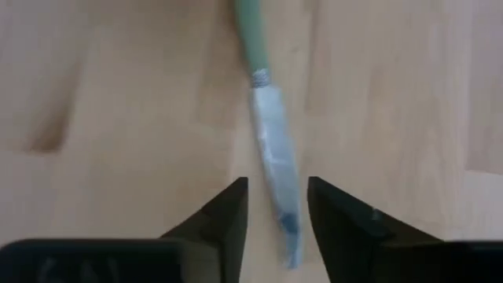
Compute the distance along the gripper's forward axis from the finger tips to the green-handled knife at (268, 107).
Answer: 2.6 inches.
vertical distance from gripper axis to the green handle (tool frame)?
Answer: Up by 2.6 inches.
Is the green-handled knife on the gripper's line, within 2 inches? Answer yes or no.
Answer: Yes.
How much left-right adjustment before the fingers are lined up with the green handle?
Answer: Left by 0.4 inches.
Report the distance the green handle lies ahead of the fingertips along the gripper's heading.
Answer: 3.4 inches.
